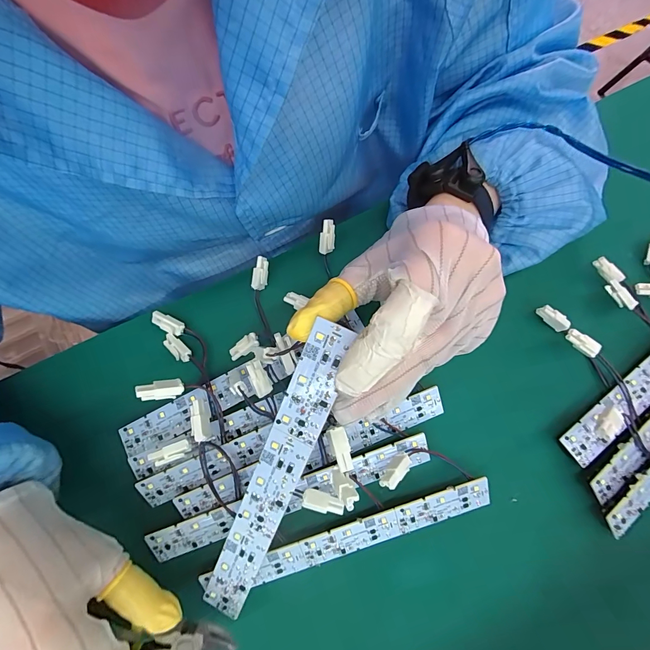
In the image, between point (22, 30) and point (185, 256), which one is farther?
point (185, 256)

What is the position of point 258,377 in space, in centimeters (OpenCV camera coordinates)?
(-3.9, 3.1, 21.0)

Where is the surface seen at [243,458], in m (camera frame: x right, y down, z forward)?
(-0.056, 0.092, 0.243)

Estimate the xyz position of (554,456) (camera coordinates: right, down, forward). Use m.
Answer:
(0.164, 0.094, 0.251)

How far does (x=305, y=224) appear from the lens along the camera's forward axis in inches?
13.74

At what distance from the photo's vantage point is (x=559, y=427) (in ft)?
0.842

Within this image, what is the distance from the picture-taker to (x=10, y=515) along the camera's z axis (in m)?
0.167

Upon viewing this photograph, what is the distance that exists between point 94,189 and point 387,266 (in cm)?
16.2

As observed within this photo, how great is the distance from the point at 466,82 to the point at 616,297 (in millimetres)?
204

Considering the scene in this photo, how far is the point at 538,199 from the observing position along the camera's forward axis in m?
0.235

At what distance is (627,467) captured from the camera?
23.8cm

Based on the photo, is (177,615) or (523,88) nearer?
(177,615)

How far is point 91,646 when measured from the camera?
0.502 ft

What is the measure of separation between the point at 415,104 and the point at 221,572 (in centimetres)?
34.0

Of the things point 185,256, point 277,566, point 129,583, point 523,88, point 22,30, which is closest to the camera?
point 22,30

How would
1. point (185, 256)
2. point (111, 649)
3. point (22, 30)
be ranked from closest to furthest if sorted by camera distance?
point (22, 30), point (111, 649), point (185, 256)

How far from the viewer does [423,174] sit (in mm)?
242

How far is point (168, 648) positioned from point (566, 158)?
0.371 meters

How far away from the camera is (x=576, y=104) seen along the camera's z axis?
0.270 meters

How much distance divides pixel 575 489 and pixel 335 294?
0.223 meters

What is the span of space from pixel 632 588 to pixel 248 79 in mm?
359

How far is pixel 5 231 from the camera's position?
0.223m
